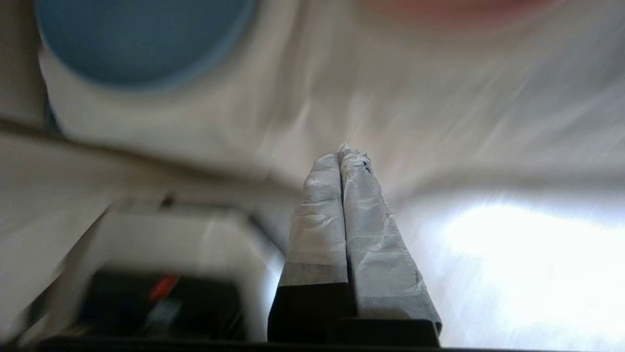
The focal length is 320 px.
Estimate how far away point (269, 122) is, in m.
0.27
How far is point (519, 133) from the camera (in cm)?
26.8
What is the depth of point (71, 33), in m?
0.28
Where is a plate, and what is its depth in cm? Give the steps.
Pixel: (142, 39)
Edges: (45, 45), (234, 45)
Size in pixels = 234 - 45 = 189 px
Real size ≈ 16.2 cm
Distance = focal length * real size / size in pixels = 320 * 16.2 / 189 = 27.4 cm
